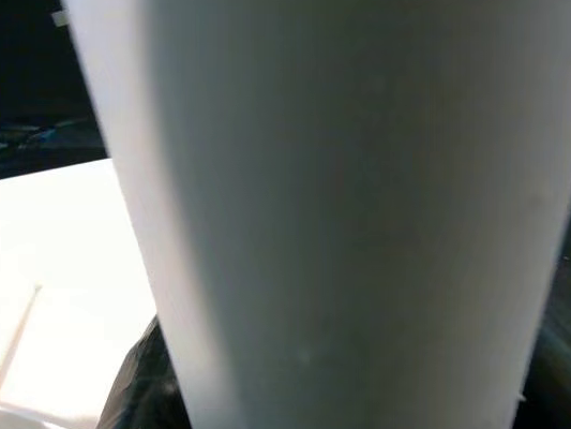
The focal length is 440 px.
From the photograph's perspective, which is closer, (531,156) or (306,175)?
(306,175)

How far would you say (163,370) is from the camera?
0.064 meters

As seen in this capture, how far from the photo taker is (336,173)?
43mm

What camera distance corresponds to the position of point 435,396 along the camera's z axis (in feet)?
0.186

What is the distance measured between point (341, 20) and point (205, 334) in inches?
1.59

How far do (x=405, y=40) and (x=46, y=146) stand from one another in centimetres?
41.0

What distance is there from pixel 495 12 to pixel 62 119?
0.471 metres

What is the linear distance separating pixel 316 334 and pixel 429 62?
0.101 feet

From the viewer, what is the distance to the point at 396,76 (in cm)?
4.0

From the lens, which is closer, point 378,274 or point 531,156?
point 378,274

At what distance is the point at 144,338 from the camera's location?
0.068 m

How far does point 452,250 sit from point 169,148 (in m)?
0.033

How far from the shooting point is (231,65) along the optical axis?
1.65 inches

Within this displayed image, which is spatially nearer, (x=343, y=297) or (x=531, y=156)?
(x=343, y=297)

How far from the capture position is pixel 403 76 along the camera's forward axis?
1.59 inches

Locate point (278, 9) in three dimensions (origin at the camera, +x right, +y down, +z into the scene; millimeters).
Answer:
(-1, -19, 39)

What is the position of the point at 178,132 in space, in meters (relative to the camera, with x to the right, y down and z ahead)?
(-0.012, -0.009, 0.046)

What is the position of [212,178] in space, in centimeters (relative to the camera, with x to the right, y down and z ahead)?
(-0.8, -0.4, 4.6)

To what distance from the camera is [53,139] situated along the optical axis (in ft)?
1.279

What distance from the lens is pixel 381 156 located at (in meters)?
0.043

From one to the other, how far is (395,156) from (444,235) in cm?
1.0
